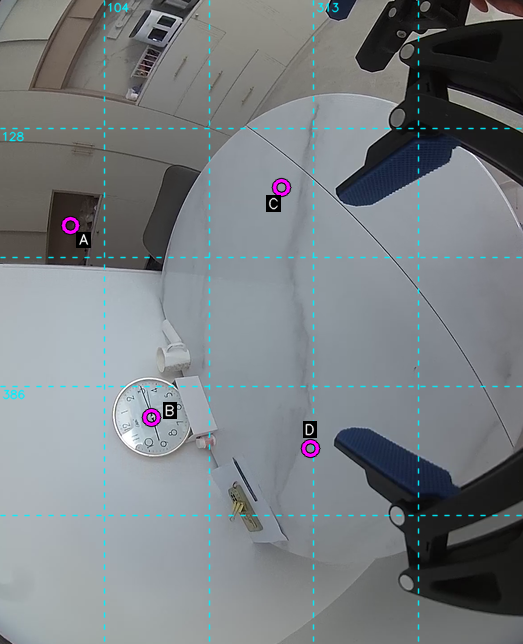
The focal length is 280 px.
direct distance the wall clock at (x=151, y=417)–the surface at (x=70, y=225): 2140mm
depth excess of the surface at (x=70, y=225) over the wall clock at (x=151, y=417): 1161mm
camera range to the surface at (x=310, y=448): 523mm
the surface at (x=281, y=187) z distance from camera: 580mm
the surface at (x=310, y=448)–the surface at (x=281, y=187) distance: 574mm
